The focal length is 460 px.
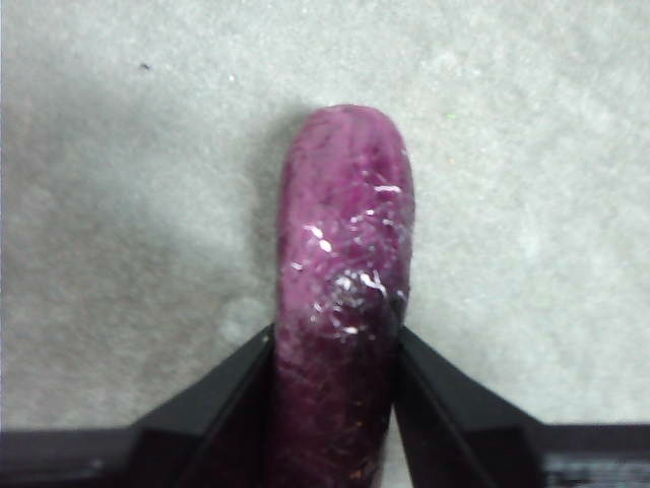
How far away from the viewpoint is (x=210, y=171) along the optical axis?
0.522 feet

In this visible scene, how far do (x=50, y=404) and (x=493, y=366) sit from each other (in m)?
0.141

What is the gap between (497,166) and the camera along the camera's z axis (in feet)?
0.536

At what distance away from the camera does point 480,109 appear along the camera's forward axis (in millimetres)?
167

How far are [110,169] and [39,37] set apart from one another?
5.8 centimetres

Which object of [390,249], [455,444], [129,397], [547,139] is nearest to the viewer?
[455,444]

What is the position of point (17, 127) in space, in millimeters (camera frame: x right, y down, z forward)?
(-109, -40, 159)

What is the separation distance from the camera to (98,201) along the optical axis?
15.6 cm

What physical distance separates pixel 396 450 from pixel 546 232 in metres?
0.089

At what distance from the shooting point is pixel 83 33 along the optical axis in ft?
0.546

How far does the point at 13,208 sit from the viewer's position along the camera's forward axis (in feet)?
0.507

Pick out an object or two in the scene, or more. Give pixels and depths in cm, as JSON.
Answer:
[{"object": "eggplant", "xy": [346, 254], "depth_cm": 10.0}]

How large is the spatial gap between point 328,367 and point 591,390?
0.331 ft

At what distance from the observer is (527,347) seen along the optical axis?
15.3 cm

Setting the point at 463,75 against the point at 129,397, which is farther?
the point at 463,75

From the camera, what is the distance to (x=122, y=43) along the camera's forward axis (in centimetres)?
16.6

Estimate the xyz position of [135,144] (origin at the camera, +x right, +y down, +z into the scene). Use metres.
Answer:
(-0.068, -0.035, 0.160)
